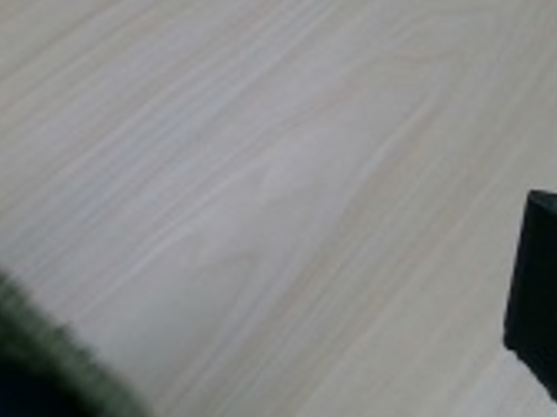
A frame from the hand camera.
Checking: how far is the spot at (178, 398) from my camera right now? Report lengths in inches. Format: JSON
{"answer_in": 9.9}
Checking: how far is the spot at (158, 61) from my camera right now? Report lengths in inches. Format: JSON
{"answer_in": 12.6}
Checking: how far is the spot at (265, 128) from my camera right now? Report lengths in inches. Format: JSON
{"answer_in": 12.2}
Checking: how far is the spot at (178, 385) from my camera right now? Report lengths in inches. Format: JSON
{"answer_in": 9.9}
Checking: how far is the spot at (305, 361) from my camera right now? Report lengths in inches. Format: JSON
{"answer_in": 10.4}
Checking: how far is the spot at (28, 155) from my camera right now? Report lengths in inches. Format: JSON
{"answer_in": 11.3}
